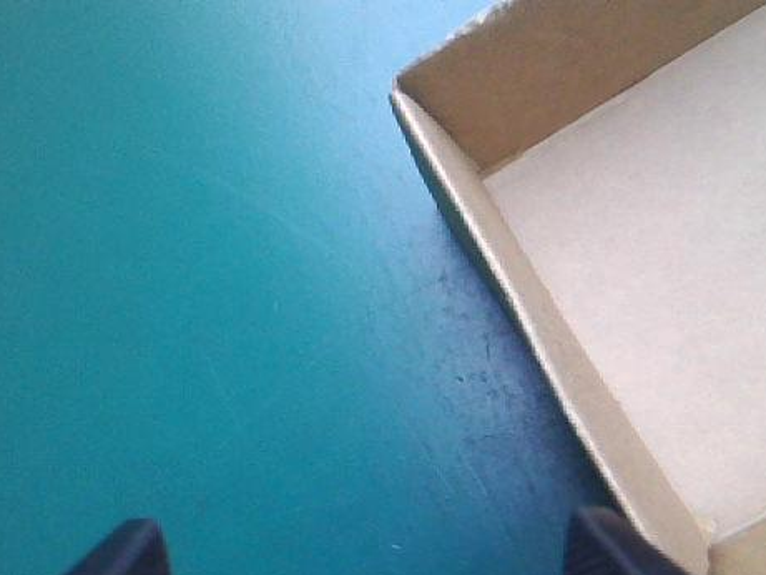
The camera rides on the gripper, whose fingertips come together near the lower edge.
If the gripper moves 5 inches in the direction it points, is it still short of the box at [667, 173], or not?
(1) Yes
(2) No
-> (1)
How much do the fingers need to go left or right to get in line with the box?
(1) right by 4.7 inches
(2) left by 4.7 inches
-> (1)
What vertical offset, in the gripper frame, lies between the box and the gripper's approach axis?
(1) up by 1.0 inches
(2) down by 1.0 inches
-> (1)
